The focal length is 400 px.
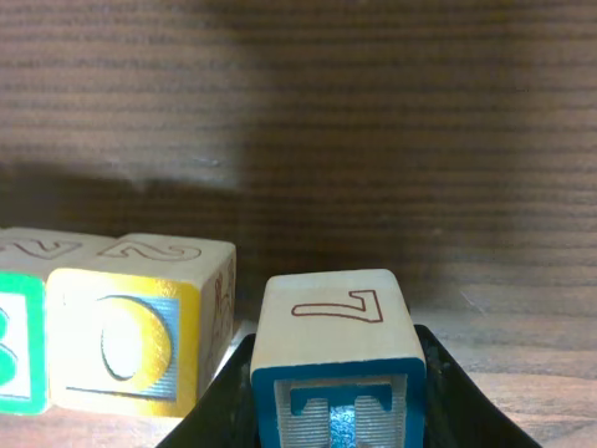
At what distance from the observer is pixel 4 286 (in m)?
0.080

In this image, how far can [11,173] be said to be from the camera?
10.8cm

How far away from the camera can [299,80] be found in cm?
9.7

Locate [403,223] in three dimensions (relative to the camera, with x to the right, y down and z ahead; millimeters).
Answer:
(27, 0, 102)

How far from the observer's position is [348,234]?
0.104 m

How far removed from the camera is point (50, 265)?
85 mm

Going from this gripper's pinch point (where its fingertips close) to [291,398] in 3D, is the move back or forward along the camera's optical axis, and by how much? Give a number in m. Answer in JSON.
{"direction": "back", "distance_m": 0.024}

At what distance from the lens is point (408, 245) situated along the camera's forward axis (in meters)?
0.103

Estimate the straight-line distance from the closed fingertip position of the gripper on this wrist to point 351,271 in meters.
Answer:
0.024

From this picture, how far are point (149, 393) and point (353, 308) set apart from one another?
4.4 cm

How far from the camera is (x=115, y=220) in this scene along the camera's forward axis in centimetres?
10.8

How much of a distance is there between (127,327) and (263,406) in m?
0.031

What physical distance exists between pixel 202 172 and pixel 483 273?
0.253 feet

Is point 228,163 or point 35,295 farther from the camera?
point 228,163

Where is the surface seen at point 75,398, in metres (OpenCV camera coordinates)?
(-0.044, 0.035, 0.084)

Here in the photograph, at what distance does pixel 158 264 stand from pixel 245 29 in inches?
2.28

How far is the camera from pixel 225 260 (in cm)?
9.4

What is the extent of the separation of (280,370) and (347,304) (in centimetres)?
2.1

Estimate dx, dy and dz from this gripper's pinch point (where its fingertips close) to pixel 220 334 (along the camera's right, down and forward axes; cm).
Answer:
(-2.5, -0.9, 0.1)

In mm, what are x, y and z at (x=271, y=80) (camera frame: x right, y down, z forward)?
(-6, -35, 98)

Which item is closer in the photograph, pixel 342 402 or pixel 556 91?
pixel 342 402

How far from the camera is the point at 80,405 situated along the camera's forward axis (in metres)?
0.084

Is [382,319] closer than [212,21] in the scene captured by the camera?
Yes

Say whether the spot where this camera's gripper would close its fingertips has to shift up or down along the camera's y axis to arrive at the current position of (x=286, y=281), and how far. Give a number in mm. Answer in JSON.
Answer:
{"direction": "up", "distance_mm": 21}

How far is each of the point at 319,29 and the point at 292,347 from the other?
0.236ft
